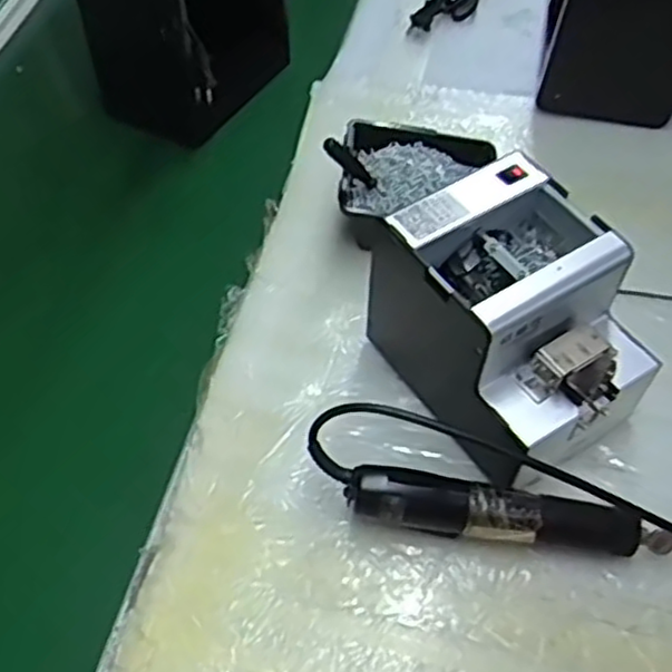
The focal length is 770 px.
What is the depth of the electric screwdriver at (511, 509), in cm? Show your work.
Edges: (347, 489), (640, 543)
True size across the view ≈ 21.0 cm
Size in the image = sqrt((640 - 347)^2 + (543 - 489)^2) = 298 px
Distance = focal length * true size / size in the image = 770 * 21.0 / 298 = 54.3 cm
